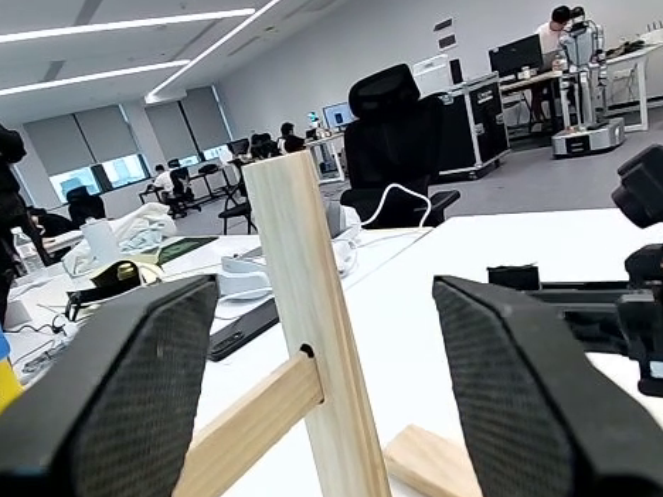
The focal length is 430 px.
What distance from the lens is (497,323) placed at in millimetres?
70

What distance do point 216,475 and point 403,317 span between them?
1.255ft

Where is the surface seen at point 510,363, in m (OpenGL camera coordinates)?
(0.027, -0.017, -0.065)

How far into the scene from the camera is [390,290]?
60.8cm

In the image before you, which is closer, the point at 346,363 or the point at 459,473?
the point at 346,363

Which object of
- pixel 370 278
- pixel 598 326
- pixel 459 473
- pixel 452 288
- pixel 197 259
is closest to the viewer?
pixel 452 288

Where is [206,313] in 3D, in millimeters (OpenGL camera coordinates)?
(-26, -13, -87)

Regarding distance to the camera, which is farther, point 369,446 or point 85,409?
point 369,446

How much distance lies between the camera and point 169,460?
0.073m

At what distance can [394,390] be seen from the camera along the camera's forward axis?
15.59 inches

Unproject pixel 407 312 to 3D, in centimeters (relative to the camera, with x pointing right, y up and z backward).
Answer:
(9.4, -8.0, -53.3)

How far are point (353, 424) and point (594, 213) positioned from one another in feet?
1.926

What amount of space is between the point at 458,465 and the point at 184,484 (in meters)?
0.197

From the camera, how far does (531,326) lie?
6.8cm

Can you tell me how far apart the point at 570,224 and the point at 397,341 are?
337mm

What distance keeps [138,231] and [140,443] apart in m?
1.706

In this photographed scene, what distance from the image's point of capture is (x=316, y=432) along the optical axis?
216mm

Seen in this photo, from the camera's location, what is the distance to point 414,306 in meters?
0.542

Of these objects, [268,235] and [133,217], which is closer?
[268,235]

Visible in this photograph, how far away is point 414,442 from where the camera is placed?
0.311 meters

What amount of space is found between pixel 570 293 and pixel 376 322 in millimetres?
343

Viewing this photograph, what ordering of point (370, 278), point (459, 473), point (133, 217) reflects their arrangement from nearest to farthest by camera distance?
1. point (459, 473)
2. point (370, 278)
3. point (133, 217)

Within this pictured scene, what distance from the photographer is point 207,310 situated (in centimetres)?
8.8
